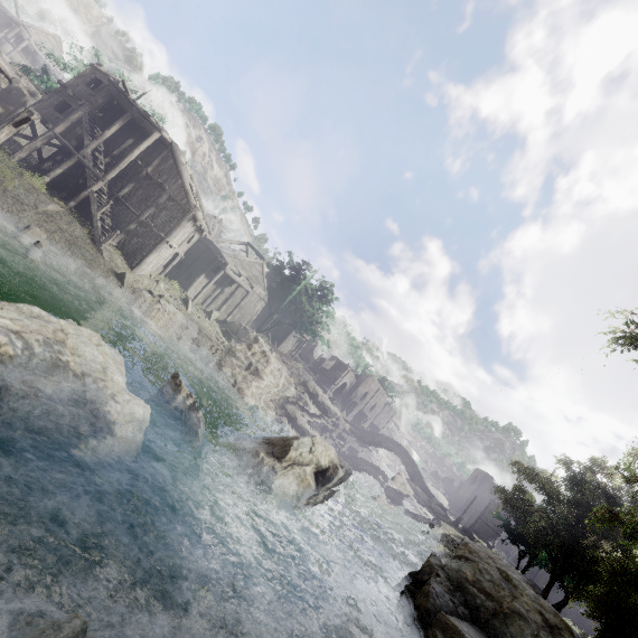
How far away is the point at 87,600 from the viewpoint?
6.05 metres

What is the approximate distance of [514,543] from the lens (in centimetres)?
3300

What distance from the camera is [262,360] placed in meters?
35.3

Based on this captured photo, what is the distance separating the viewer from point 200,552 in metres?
9.60

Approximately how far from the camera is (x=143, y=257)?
2725cm

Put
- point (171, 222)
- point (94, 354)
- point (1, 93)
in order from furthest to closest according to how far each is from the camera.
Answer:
point (1, 93), point (171, 222), point (94, 354)

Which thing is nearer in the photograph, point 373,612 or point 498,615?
point 373,612

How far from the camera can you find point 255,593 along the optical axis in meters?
9.55

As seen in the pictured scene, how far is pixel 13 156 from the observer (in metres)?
24.6

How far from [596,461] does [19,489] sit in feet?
97.8

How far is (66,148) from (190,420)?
2532 cm

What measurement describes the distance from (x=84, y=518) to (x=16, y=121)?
1336 cm

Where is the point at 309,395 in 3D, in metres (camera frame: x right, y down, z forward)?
(-1.24, 9.93, 46.24)

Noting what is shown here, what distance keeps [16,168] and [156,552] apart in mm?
26568

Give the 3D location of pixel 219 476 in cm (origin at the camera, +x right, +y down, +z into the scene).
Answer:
(-411, 653, 1491)

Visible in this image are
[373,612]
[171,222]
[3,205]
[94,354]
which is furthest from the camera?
[171,222]

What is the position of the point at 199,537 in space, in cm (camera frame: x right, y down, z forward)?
(-340, 624, 1026)

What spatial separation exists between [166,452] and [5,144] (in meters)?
30.5

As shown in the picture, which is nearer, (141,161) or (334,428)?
(141,161)

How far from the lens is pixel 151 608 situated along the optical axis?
673 centimetres

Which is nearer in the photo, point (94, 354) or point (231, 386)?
point (94, 354)

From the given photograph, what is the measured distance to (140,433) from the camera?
11613 millimetres

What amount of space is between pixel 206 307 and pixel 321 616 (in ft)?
106
